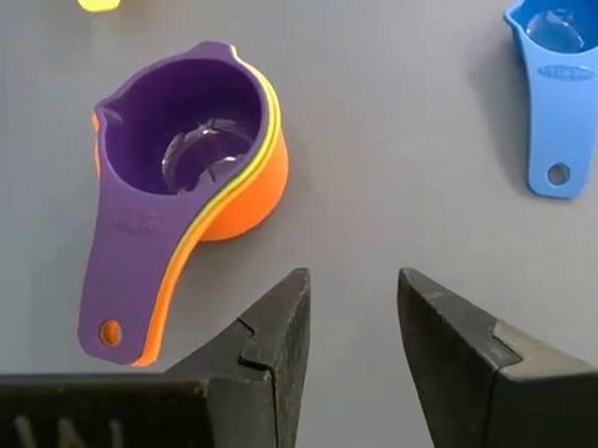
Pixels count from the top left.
Operator: Guess how far the spot at x=257, y=265 is from the lens.
Robot: 22.3 centimetres
Operator: Of the spot at x=586, y=269 and the spot at x=412, y=350, which one is farther from the camera?
Robot: The spot at x=586, y=269
Operator: How far away does the spot at x=375, y=322 sit from the point where this was shot?
Robot: 20.8 centimetres
Operator: What is the depth value of the spot at x=556, y=356?
Robot: 6.0 centimetres
